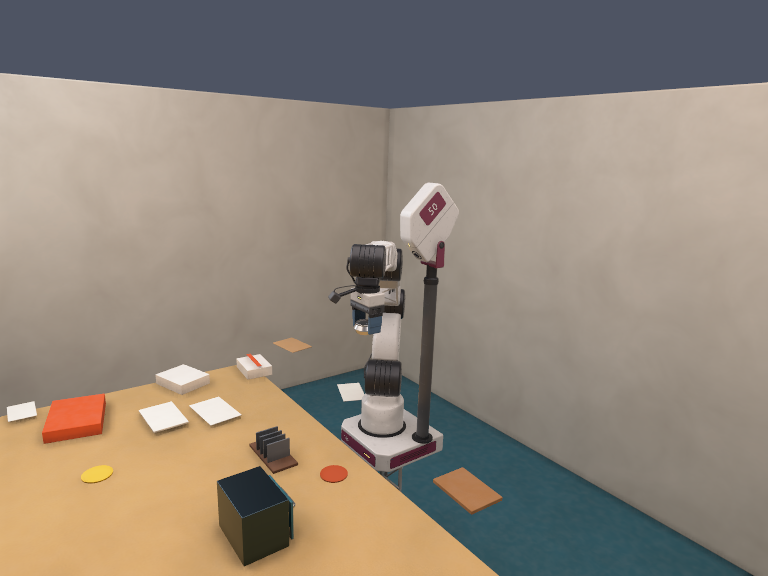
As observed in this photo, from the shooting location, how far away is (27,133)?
2828 millimetres

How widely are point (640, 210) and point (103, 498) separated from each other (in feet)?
8.699

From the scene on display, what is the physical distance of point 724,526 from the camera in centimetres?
252.1

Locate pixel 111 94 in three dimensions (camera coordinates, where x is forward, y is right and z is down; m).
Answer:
(3.019, -1.578, -1.120)

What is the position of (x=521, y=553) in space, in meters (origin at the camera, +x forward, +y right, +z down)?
(2.540, 0.670, 1.293)

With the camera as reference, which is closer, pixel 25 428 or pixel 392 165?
pixel 25 428

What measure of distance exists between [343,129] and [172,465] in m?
2.814

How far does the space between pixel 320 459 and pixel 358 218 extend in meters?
2.567

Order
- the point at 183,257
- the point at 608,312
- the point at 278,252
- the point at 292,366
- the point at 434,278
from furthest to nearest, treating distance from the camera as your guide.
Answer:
the point at 292,366 > the point at 278,252 > the point at 183,257 > the point at 608,312 > the point at 434,278

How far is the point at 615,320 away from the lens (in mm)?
2841

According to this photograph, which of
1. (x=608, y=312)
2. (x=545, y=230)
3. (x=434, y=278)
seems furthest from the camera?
(x=545, y=230)

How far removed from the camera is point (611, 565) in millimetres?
2484

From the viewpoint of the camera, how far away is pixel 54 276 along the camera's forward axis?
10.020 feet

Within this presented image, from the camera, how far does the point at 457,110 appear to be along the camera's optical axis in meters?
3.585

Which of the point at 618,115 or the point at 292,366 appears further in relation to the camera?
the point at 292,366

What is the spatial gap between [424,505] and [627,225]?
1851 mm

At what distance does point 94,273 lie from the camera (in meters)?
3.176

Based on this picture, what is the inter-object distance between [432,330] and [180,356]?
7.342 ft

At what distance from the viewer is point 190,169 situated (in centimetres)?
337.2

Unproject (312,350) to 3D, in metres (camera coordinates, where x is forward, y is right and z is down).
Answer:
(4.254, -0.583, 0.510)

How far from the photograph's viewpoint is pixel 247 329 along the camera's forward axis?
3.867 meters

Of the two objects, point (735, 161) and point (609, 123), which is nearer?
point (735, 161)

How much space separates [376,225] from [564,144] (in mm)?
1794
